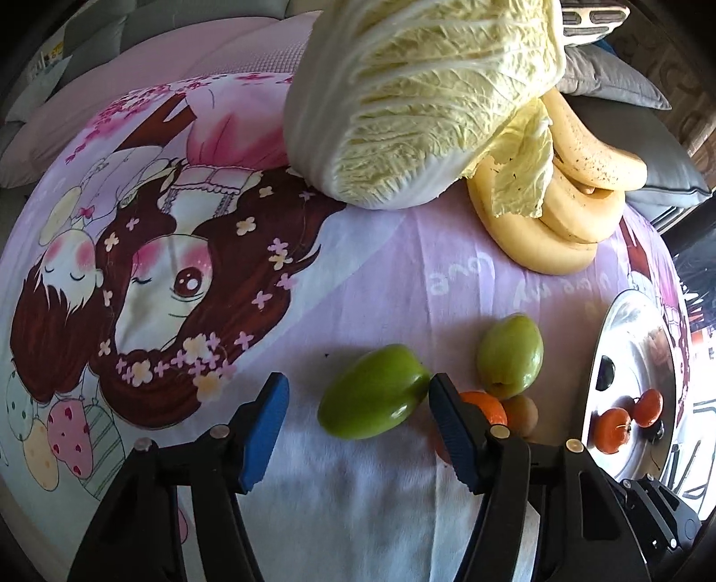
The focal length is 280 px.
**Question:** Range to the cartoon-print sheet at (384, 278), in centimetres? Leave out the unit.
**Answer:** 15.2

**Question:** Is it point (297, 412) or point (511, 312) that's closer to the camera?
**Answer:** point (297, 412)

**Question:** How far is the cartoon-print sheet at (384, 278) to point (511, 312), in centimetres? Leave out the unit.
**Answer:** 8.7

**Question:** Point (301, 400) and point (492, 315): how much farther off is the second one, in centimetres? Leave out the unit.
**Answer:** 2.6

**Question:** How far is point (373, 269) beyond point (439, 446) as seen from the camera, in centimetres? Leave out the unit.
**Answer:** 3.3

